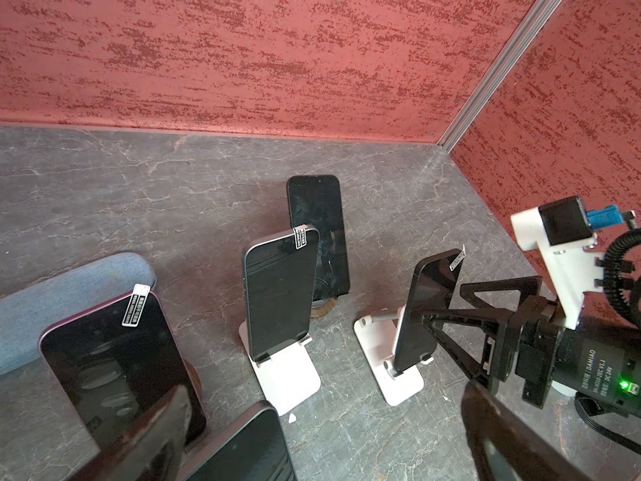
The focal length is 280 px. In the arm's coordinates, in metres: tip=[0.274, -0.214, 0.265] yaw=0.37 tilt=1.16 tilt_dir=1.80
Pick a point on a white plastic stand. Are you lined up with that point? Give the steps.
White plastic stand: at (289, 379)
Where the gripper would land if it went straight down: (274, 435)
Error right in the image ≈ 0.036 m
Error up in the image ≈ 0.067 m
Image right, in the arm's axes = (cos(yaw), sin(yaw)) = (cos(0.37), sin(0.37)) = (0.932, 0.362)
Image up, in the arm's axes = (-sin(yaw), cos(yaw)) = (-0.362, 0.932)
Move = error right · image right + error up · image up = 0.036 · (0.932, 0.362) + 0.067 · (-0.362, 0.932) = (0.009, 0.075) m
New position = tip + move = (0.274, -0.214) + (0.009, 0.075) = (0.283, -0.139) m
Length of the move = √(0.009² + 0.075²) = 0.076 m
Lined up (within 0.02 m)? 0.076 ≥ 0.02, so no
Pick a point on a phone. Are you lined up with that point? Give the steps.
Phone: at (313, 192)
Where the gripper would land if it went straight down: (274, 435)
Error right in the image ≈ 0.028 m
Error up in the image ≈ 0.240 m
Image right, in the arm's axes = (cos(yaw), sin(yaw)) = (cos(0.37), sin(0.37)) = (0.932, 0.362)
Image up, in the arm's axes = (-sin(yaw), cos(yaw)) = (-0.362, 0.932)
Move = error right · image right + error up · image up = 0.028 · (0.932, 0.362) + 0.240 · (-0.362, 0.932) = (-0.061, 0.234) m
New position = tip + move = (0.274, -0.214) + (-0.061, 0.234) = (0.213, 0.020) m
Length of the move = √((-0.061)² + 0.234²) = 0.242 m
Lined up (within 0.02 m)? 0.242 ≥ 0.02, so no
